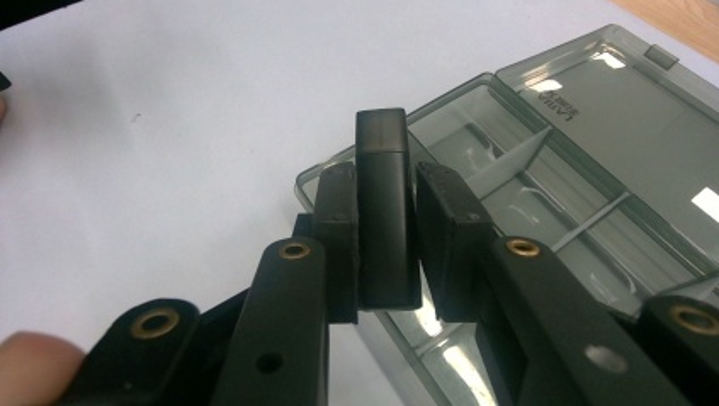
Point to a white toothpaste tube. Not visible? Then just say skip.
skip

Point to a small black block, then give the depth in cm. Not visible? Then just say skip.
(386, 209), 9.4 cm

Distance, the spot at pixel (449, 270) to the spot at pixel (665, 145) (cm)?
23.4 cm

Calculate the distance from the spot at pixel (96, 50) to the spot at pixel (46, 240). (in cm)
16.7 cm

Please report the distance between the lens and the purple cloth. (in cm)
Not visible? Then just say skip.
skip

